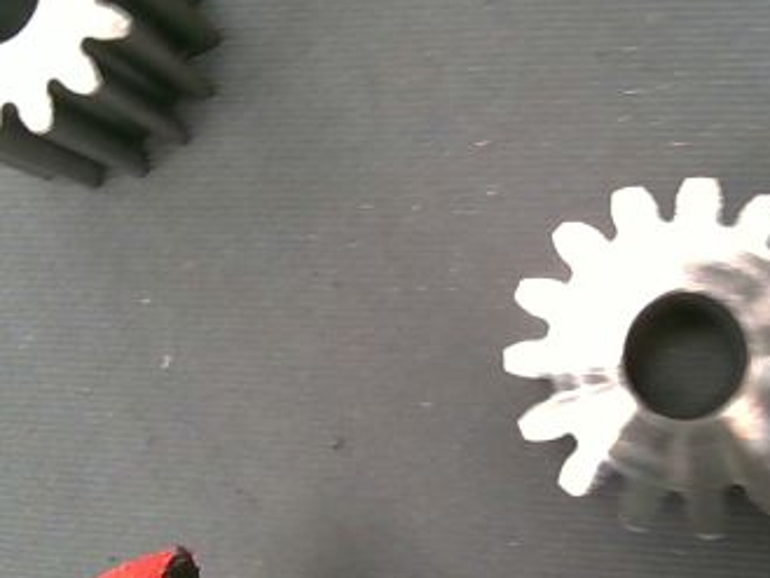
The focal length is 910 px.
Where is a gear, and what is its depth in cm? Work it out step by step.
Location: (729, 265)
Opposite edges: (689, 179), (689, 515)
Apparent size = 515 − 179 = 336 px
True size ≈ 3.8 cm
Distance from the camera = focal length × true size ÷ apparent size = 910 × 3.8 ÷ 336 = 10.3 cm
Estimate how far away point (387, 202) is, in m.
0.134
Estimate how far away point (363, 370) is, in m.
0.134
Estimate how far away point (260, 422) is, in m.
0.135
